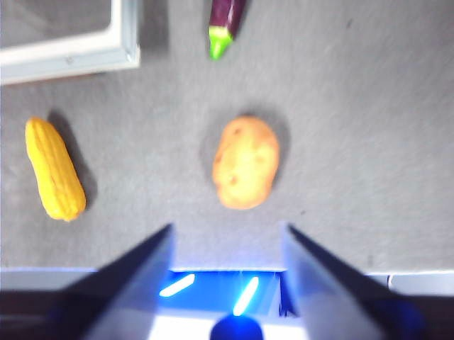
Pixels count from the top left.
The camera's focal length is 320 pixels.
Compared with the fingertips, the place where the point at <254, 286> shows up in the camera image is lower.
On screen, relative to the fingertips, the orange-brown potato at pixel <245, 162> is higher.
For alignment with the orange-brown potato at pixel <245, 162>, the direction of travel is right.
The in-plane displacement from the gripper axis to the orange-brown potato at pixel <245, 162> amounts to 0.012 m to the right and 0.030 m down.
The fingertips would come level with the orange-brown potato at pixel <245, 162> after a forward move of 0.164 m.
